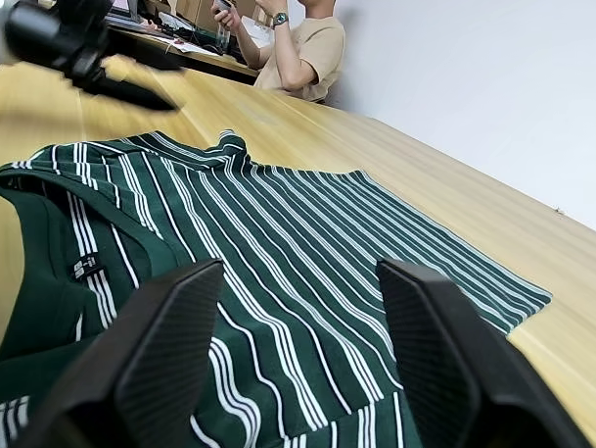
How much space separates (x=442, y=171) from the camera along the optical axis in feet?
2.250

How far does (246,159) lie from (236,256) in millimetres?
172

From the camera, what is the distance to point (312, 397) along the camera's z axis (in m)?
0.148

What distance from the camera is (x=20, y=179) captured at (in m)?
0.199

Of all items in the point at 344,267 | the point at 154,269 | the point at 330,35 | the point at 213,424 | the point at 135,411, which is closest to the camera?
the point at 135,411

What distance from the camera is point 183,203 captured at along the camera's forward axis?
0.257 m

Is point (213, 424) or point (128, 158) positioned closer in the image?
point (213, 424)

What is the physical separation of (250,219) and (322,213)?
3.72 inches

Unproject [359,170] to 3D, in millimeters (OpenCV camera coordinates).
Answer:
(106, -92, 513)

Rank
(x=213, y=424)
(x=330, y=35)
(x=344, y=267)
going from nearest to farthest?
(x=213, y=424) < (x=344, y=267) < (x=330, y=35)

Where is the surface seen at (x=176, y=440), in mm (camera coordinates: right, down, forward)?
(-28, 51, 68)

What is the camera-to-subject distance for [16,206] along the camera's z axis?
0.183m

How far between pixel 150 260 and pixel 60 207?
0.074 meters

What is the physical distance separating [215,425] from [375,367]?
0.311 ft

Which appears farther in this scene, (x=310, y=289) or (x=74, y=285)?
(x=310, y=289)

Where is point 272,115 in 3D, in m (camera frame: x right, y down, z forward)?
(-0.054, -0.232, 0.649)

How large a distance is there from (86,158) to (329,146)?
412mm

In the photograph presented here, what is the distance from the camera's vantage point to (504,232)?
1.518ft

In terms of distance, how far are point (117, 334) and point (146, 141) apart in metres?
0.328

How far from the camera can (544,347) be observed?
0.809 ft

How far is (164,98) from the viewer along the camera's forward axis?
310 millimetres

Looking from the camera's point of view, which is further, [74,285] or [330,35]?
[330,35]

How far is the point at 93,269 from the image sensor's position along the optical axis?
17.1cm
